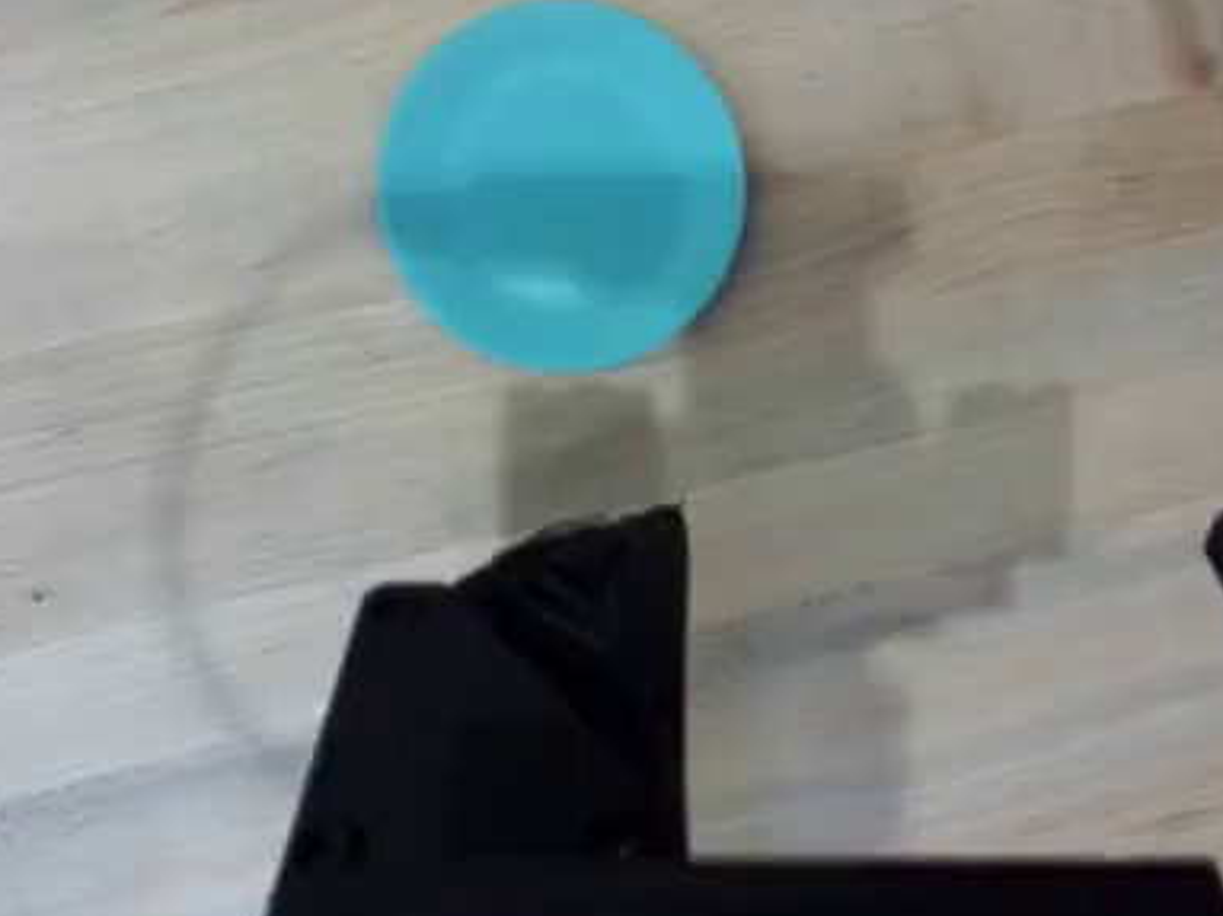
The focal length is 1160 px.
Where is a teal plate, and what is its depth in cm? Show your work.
Location: (560, 180)
Opposite edges: (560, 1), (560, 371)
Apparent size = 371 − 1 = 370 px
Physical size ≈ 11.5 cm
Distance = focal length × physical size ÷ apparent size = 1160 × 11.5 ÷ 370 = 36.1 cm
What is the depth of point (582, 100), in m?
0.367
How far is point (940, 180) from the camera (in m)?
0.384
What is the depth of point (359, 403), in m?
0.378
